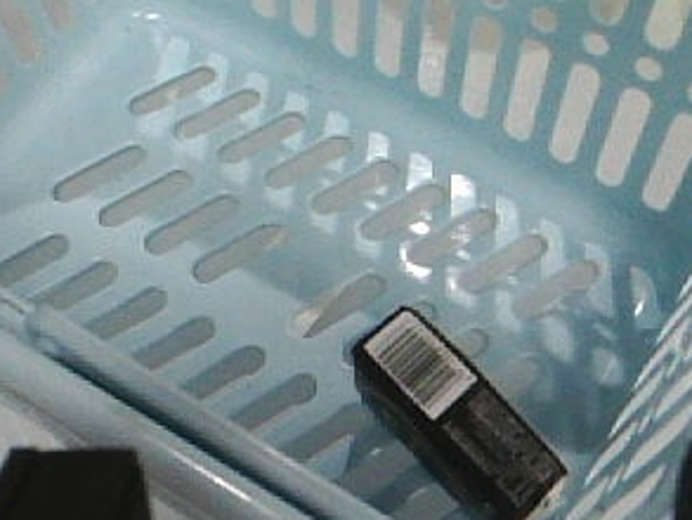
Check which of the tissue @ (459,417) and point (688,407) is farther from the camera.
the tissue @ (459,417)
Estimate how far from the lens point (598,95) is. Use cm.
approximately 39.2 cm
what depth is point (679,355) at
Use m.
approximately 0.323 m
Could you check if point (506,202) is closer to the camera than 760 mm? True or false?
true
